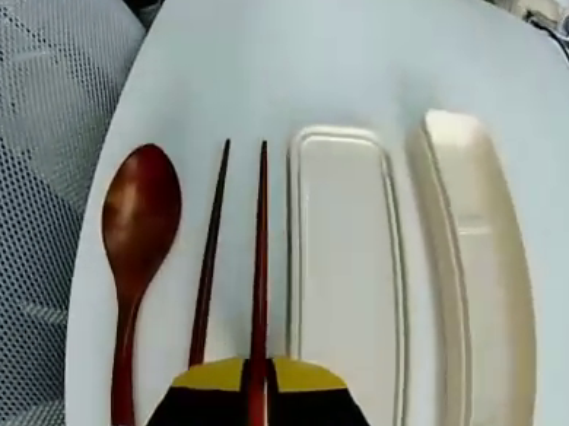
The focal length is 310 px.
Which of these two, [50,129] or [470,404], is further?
[50,129]

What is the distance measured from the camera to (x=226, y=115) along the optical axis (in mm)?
169

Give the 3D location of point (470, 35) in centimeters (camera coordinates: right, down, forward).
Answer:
(20.6, -19.0, 24.9)

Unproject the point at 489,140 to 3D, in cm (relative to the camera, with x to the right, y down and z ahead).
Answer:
(12.7, -4.5, 15.7)

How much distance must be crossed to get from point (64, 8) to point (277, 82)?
0.15 meters

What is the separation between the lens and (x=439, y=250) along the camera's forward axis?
145mm

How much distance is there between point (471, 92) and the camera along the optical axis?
0.20m

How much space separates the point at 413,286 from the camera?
0.14 m

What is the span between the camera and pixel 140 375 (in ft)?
0.36

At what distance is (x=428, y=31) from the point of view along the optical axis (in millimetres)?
234

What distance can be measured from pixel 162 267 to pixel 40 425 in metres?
0.13

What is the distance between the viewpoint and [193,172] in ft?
0.50

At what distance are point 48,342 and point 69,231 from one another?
6.8 centimetres

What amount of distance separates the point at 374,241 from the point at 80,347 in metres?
0.15

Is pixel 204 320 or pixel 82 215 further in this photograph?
pixel 82 215

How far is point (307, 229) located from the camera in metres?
0.14

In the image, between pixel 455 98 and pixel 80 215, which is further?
pixel 455 98

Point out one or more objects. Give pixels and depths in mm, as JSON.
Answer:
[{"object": "empty cutlery case", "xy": [346, 275], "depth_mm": 138}, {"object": "white table", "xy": [251, 41], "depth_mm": 199}]
